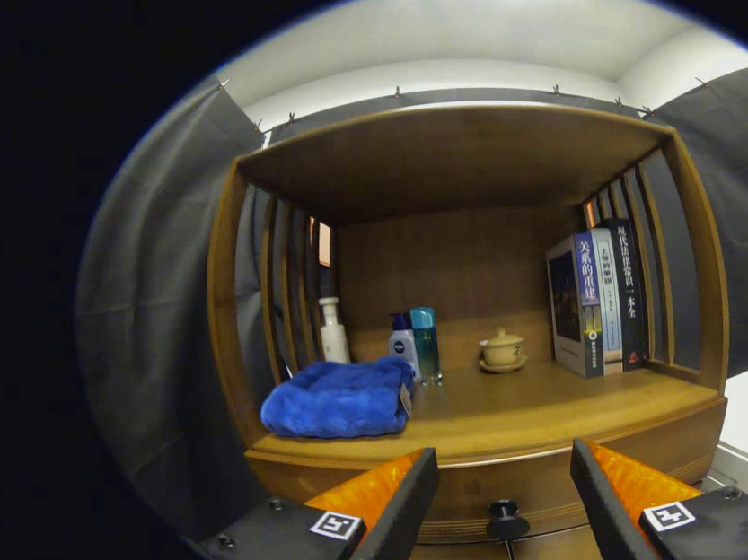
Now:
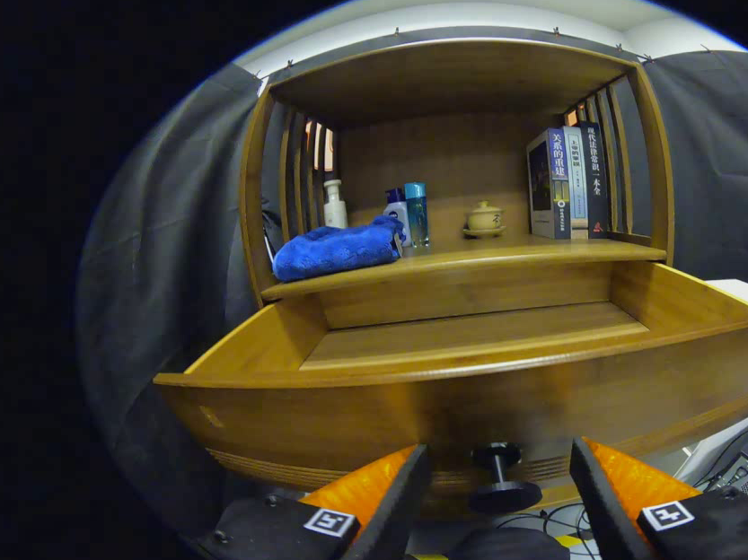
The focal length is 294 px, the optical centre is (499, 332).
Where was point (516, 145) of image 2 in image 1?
[534, 251]
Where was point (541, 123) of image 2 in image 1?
[559, 218]
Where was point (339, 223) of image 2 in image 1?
[339, 354]
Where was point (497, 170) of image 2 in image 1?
[514, 284]
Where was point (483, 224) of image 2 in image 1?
[502, 359]
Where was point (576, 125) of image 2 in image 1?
[604, 224]
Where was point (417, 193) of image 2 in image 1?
[425, 322]
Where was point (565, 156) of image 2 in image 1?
[595, 272]
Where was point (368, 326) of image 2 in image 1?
hidden
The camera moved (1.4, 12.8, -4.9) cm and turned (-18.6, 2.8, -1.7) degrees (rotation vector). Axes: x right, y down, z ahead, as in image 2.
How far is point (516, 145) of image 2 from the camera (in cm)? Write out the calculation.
Match in image 1: (534, 251)
Lens distortion: too large to triangulate
Depth ≈ 56.3 cm
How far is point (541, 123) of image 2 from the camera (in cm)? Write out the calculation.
Match in image 1: (559, 218)
Lens distortion: too large to triangulate
Depth ≈ 54.1 cm
